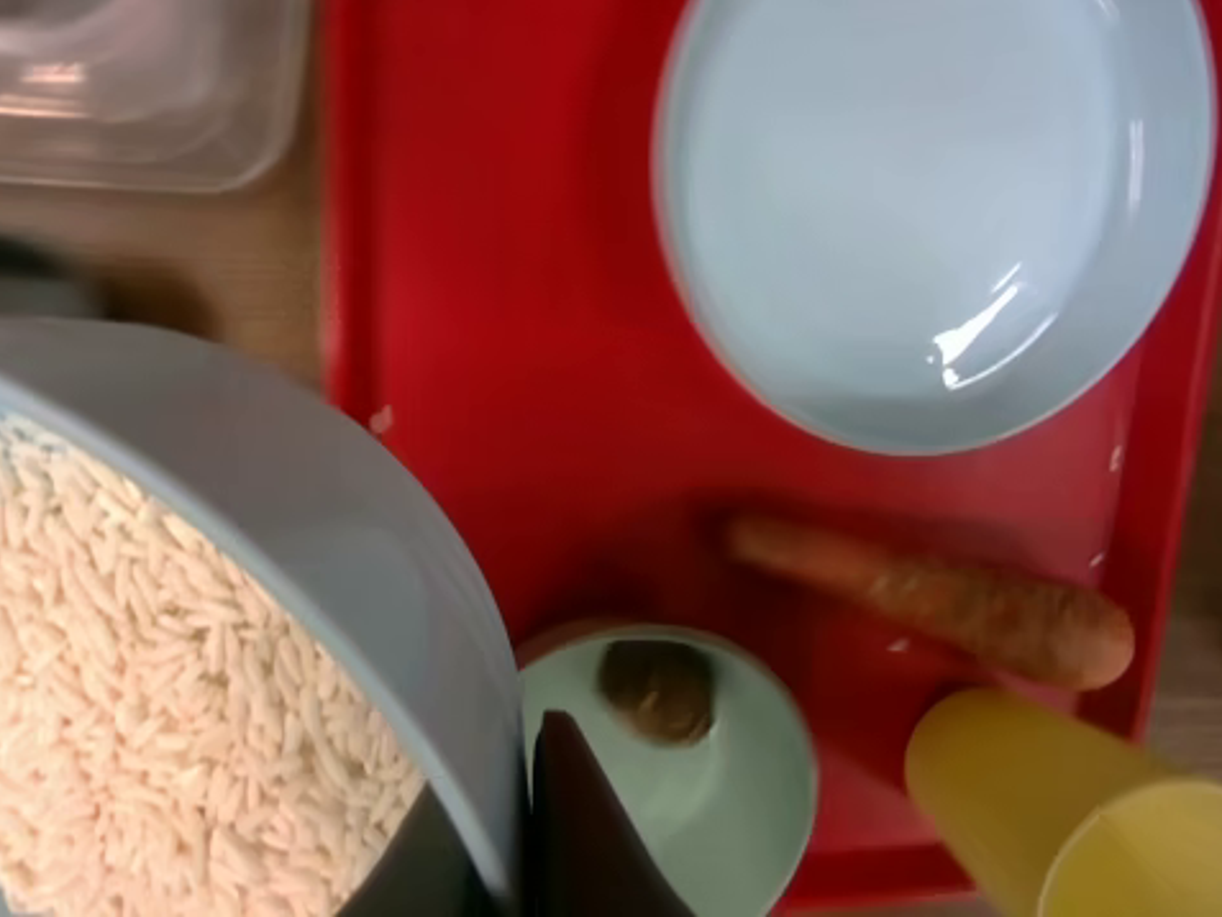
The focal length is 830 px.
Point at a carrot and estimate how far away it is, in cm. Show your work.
Pixel: (1041, 626)
Endpoints: (730, 552), (1133, 653)
Apparent span = √((1133 - 730)² + (653 - 552)²) = 415 px
True span ≈ 14.0 cm
Distance from the camera = focal length × true span / apparent span = 830 × 14.0 / 415 = 28.0 cm
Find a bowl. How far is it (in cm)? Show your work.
Pixel: (931, 162)
Endpoints: (659, 225), (1195, 225)
Apparent span = 1195 - 659 = 536 px
True span ≈ 18.0 cm
Distance from the camera = focal length × true span / apparent span = 830 × 18.0 / 536 = 27.9 cm
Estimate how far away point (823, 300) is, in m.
0.277
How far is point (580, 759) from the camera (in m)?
0.079
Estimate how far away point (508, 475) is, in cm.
27.6
